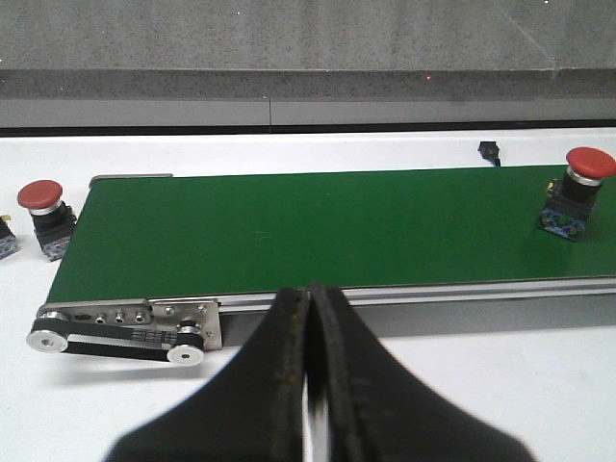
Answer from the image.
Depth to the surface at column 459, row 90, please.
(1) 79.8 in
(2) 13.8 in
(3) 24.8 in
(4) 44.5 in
3

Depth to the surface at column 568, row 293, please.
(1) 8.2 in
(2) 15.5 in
2

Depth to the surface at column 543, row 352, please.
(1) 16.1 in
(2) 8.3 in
1

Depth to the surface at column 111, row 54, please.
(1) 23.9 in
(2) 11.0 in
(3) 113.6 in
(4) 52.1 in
1

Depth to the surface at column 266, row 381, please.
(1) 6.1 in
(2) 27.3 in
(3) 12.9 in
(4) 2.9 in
4

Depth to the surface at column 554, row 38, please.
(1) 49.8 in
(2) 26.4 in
2

